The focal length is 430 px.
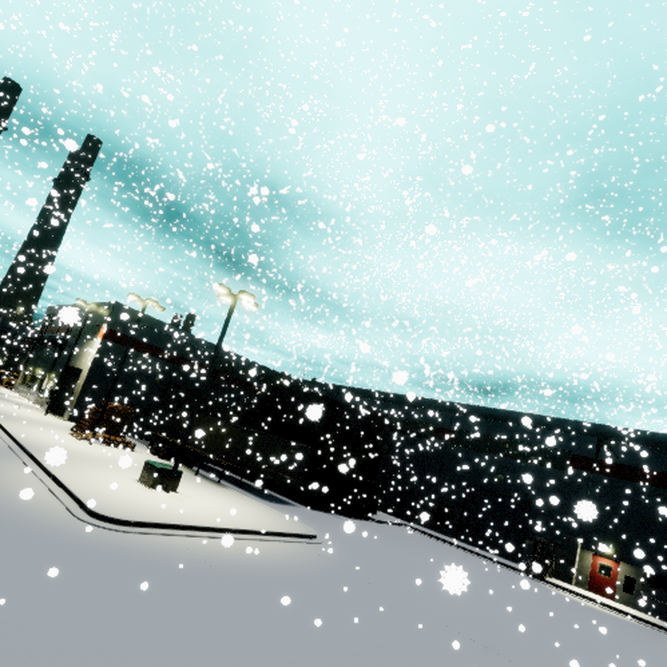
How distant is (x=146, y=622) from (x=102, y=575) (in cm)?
220

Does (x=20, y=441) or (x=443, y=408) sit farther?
(x=443, y=408)

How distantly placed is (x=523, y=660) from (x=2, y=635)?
12935 mm

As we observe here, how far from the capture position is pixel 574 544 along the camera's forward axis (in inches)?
1094

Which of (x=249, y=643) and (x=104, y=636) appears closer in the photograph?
(x=104, y=636)

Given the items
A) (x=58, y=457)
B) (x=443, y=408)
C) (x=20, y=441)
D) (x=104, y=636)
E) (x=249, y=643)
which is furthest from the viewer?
(x=443, y=408)

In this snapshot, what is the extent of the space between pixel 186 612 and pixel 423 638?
6634mm

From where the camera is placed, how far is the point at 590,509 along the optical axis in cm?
326

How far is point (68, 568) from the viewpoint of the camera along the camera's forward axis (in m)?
9.28

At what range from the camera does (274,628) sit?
30.4 ft

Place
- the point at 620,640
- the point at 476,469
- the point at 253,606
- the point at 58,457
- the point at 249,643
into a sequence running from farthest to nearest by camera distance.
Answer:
the point at 476,469 > the point at 620,640 > the point at 253,606 > the point at 249,643 > the point at 58,457

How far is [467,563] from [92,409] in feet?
92.6

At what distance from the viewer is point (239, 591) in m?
10.8

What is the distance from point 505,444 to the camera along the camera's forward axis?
33523mm

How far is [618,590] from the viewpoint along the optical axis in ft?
84.0

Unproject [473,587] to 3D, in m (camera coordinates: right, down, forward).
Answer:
(6.59, 12.02, 19.31)

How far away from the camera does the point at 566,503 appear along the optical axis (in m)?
29.2

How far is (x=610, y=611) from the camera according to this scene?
76.6 feet

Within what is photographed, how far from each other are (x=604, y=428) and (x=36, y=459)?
3365cm

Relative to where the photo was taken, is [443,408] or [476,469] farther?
[443,408]

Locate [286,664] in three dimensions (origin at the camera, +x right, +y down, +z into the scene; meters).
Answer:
(-0.91, 6.51, 7.90)

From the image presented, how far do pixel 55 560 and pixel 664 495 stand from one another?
32.1 m

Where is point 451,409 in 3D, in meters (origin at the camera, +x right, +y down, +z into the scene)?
(10.36, 6.95, 37.34)
